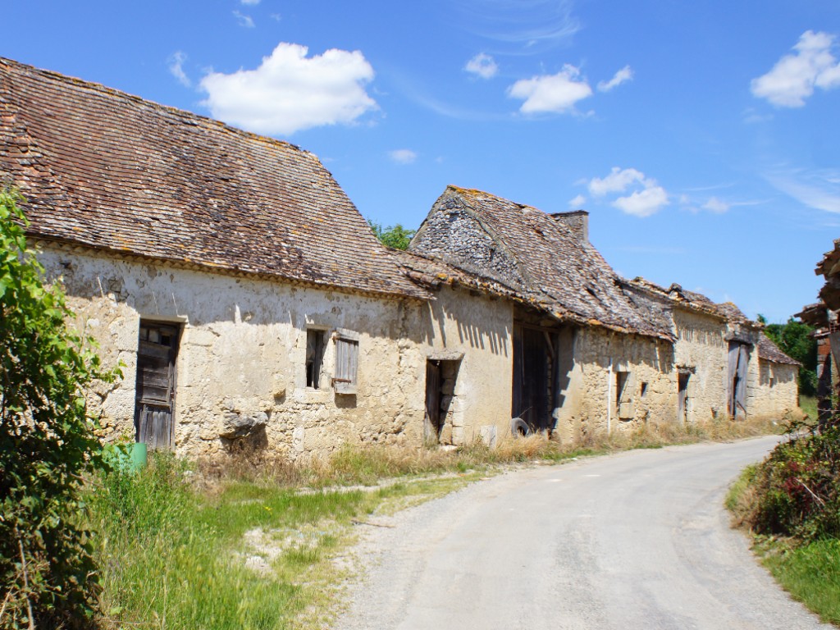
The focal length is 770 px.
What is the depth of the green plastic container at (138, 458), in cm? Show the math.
Opposite edges: (138, 442), (138, 470)
Real size ≈ 35.0 cm
Size in the image = 470 − 442 = 28 px
Depth = focal length × real size ÷ size in the image = 770 × 35.0 ÷ 28 = 962.5 cm
